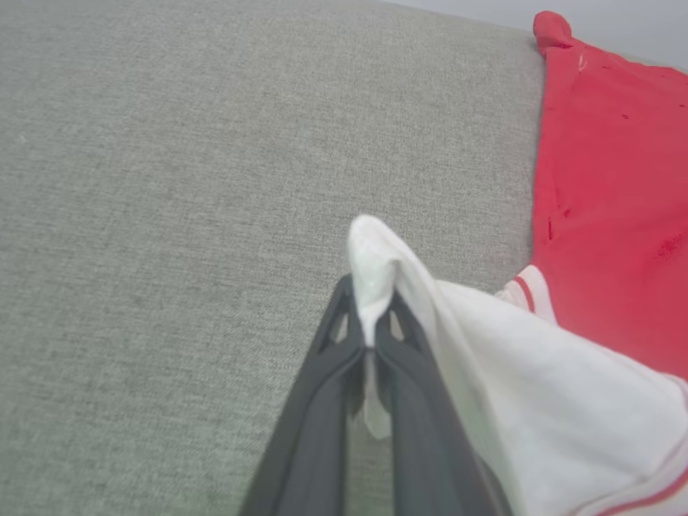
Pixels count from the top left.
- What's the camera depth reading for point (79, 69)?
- 24.2cm
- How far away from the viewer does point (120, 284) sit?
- 16.4cm
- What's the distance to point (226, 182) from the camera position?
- 19.6cm
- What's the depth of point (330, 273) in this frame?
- 17.2cm
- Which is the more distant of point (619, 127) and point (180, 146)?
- point (619, 127)
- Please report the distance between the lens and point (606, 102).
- 26.5cm
